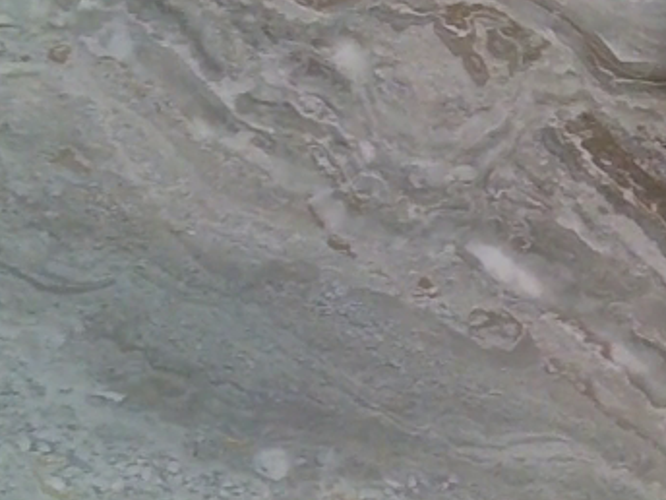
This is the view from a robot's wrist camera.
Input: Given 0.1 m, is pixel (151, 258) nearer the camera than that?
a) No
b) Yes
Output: a)
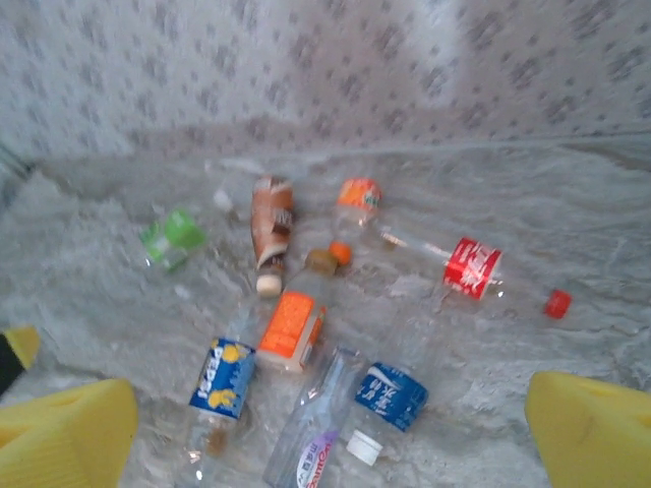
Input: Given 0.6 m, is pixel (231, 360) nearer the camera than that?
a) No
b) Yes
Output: b)
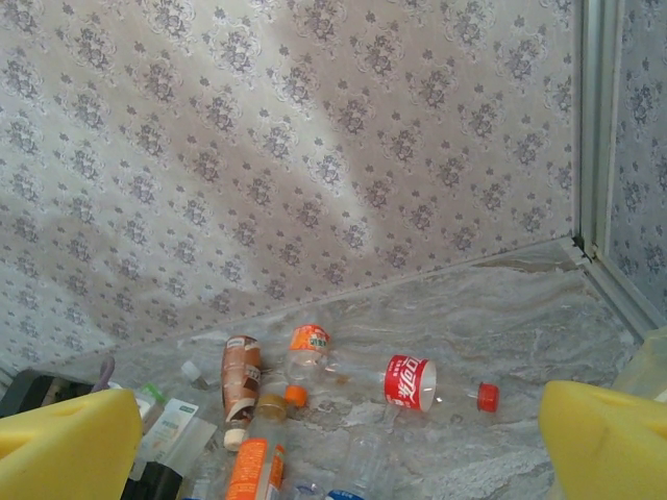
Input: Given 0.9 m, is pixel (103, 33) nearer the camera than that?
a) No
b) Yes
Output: b)
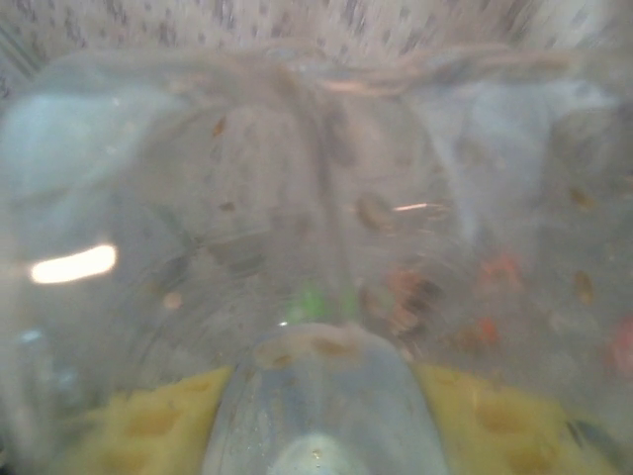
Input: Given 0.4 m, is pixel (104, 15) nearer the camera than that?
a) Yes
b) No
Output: b)
